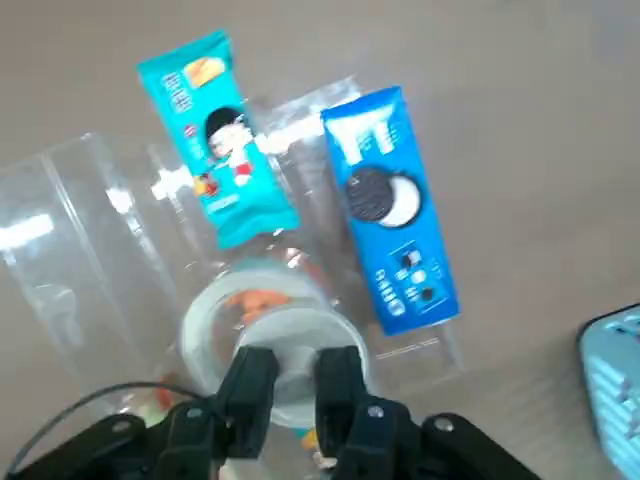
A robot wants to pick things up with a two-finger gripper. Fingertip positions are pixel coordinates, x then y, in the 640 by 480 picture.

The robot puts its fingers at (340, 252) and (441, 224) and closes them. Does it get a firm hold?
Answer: Yes

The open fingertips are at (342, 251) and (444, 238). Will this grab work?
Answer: Yes

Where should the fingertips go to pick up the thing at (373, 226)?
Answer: [[333, 231], [435, 198]]

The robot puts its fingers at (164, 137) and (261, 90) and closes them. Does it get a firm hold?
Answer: Yes

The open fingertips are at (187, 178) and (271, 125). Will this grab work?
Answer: Yes

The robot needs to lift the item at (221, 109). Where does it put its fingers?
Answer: [[180, 170], [279, 129]]

